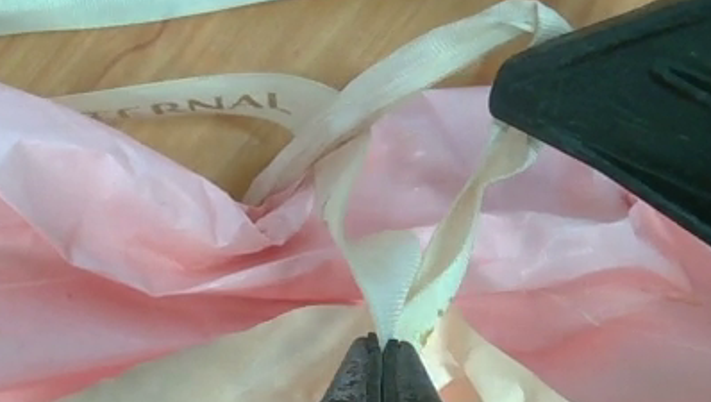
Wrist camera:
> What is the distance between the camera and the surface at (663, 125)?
147 millimeters.
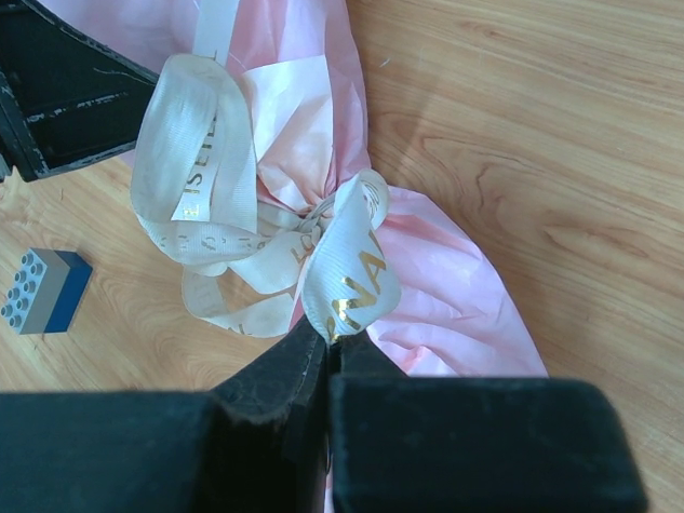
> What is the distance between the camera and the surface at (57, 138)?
197 millimeters.
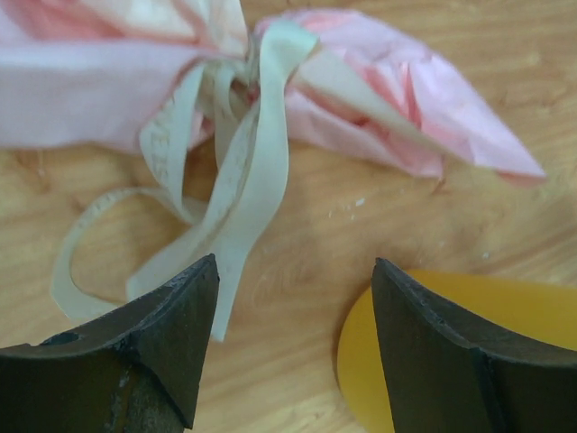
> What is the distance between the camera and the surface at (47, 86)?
156 millimeters.
